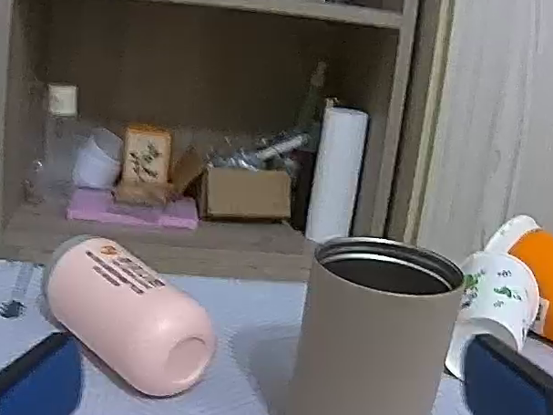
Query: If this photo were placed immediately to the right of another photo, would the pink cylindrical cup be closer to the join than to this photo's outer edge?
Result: Yes
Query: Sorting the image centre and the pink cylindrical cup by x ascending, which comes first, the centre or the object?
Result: The object
